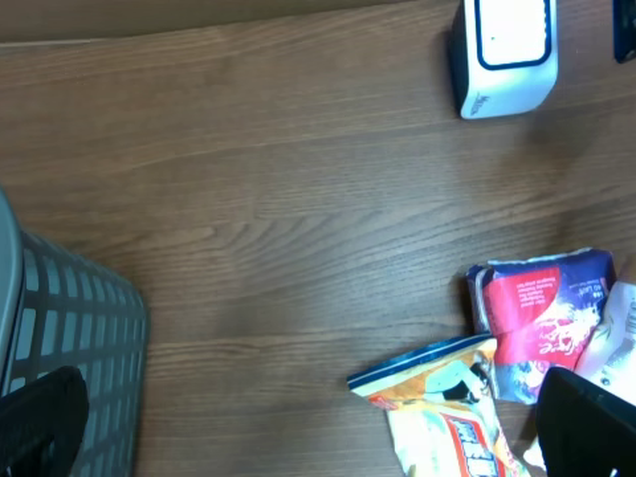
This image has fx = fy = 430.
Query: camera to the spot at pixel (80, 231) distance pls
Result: 19.2 inches
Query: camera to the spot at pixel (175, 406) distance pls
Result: 17.6 inches
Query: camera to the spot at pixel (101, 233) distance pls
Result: 19.1 inches
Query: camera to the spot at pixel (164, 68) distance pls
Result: 20.6 inches
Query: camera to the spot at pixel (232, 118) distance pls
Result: 20.0 inches
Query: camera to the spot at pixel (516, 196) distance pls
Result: 18.8 inches
